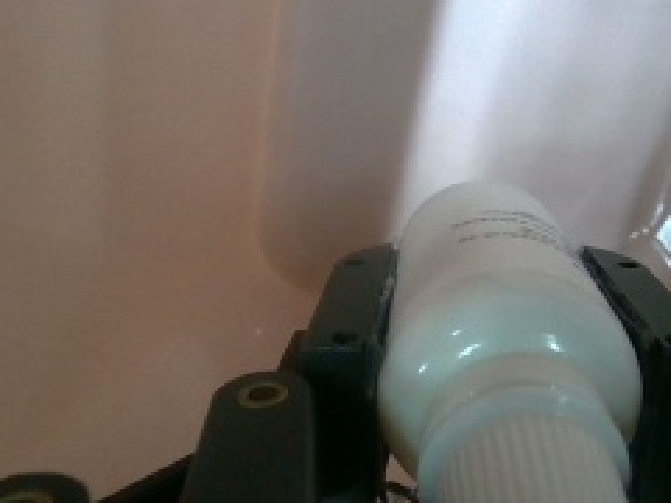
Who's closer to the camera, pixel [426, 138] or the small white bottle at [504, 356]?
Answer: Looking at pixel [426, 138] and the small white bottle at [504, 356], what sits nearer the lens is the small white bottle at [504, 356].
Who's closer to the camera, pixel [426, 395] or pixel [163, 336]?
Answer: Looking at pixel [426, 395] and pixel [163, 336], what sits nearer the lens is pixel [426, 395].
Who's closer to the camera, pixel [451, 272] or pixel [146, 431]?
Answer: Looking at pixel [451, 272] and pixel [146, 431], what sits nearer the lens is pixel [451, 272].
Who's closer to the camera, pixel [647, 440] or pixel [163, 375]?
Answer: Looking at pixel [647, 440] and pixel [163, 375], what sits nearer the lens is pixel [647, 440].
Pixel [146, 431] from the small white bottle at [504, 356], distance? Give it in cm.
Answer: Measured point to point, pixel [146, 431] and the small white bottle at [504, 356] are 16.5 cm apart.
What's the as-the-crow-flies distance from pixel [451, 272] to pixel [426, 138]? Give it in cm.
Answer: The real-world distance between pixel [451, 272] and pixel [426, 138] is approximately 7.6 cm.
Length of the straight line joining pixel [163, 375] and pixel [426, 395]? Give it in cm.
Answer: Taking depth into account, pixel [163, 375] and pixel [426, 395] are 14.0 cm apart.
